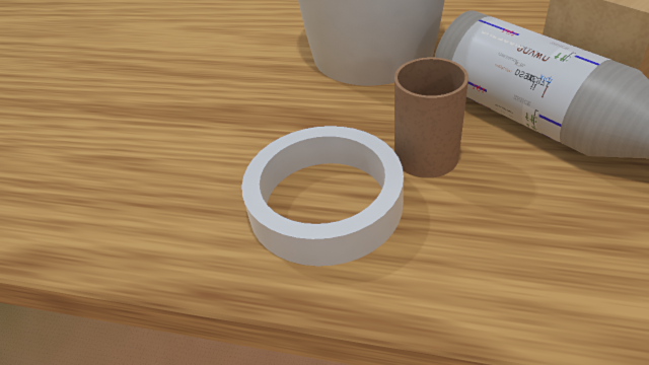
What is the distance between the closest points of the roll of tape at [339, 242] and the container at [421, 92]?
0.9 centimetres
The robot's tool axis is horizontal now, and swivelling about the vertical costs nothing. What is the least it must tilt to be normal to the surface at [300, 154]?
0 deg
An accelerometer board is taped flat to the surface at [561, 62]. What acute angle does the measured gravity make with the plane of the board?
70 deg
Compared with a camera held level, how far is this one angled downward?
44 deg
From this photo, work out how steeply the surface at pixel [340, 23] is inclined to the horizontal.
85 deg
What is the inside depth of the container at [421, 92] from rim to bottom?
5.6 centimetres
